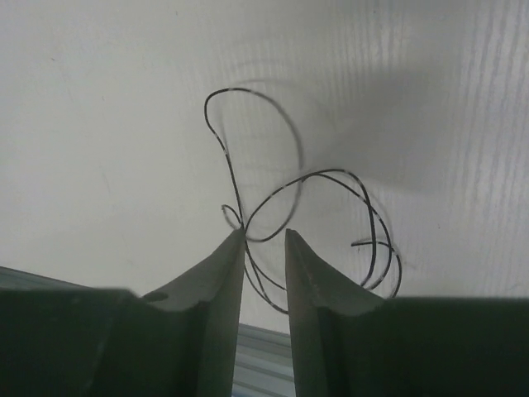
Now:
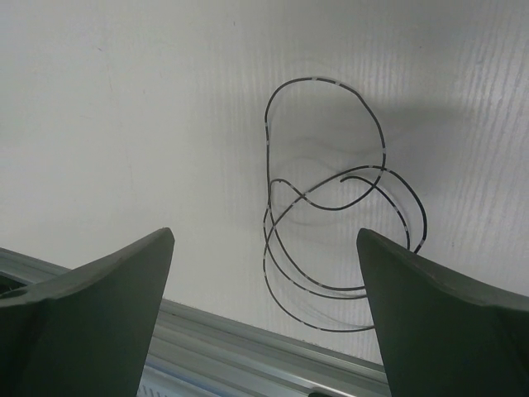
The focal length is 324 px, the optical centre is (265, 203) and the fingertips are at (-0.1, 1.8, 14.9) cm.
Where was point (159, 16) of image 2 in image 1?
[101, 17]
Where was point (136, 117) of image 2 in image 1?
[101, 125]
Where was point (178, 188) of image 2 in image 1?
[153, 191]
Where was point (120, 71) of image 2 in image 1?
[76, 79]
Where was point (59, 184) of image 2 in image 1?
[45, 198]
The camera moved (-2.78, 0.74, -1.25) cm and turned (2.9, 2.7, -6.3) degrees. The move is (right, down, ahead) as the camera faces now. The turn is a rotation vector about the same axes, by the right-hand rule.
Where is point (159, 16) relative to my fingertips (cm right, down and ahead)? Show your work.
Same point in image 1: (101, 17)
Lens distortion: small
Corrected for the turn = (101, 17) rotated by (-2.9, -2.7, 6.3) degrees = (107, 17)
Disparity in x = 107 − 159 = -52 px
Pixels from centre = 107 − 265 = -158 px
Depth = (focal length × move right − pixels from centre × move ahead) ÷ disparity = (324 × (-2.78) − (-158) × (-1.25)) ÷ (-52) = (-900.72 − 197.5) ÷ (-52) = -1098.22 ÷ (-52) = 21.1 cm
Right of the camera ≈ -7.1 cm
Down from the camera ≈ -12.2 cm
From the fingertips = (right, down, depth) − fingertips = (-7.1, -12.2, 21.1) − (-0.1, 1.8, 14.9) = (-7.0, -14.0, 6.2) cm
Between the fingers? no
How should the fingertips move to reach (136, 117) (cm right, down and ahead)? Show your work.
Same point in image 1: (101, 125)
Lens distortion: small
Corrected for the turn = (101, 125) rotated by (-2.9, -2.7, 6.3) degrees = (92, 122)
Disparity in x = 92 − 136 = -44 px
Pixels from centre = 92 − 265 = -173 px
Depth = (focal length × move right − pixels from centre × move ahead) ÷ disparity = (324 × (-2.78) − (-173) × (-1.25)) ÷ (-44) = (-900.72 − 216.25) ÷ (-44) = -1116.97 ÷ (-44) = 25.4 cm
Right of the camera = (x − centre x) × depth ÷ focal length = (136 − 265) × 25.4 ÷ 324 = -10.1 cm
Down from the camera = (y − centre y) × depth ÷ focal length = (117 − 203) × 25.4 ÷ 324 = -6.7 cm
From the fingertips = (right, down, depth) − fingertips = (-10.1, -6.7, 25.4) − (-0.1, 1.8, 14.9) = (-10.0, -8.5, 10.5) cm
Between the fingers? no
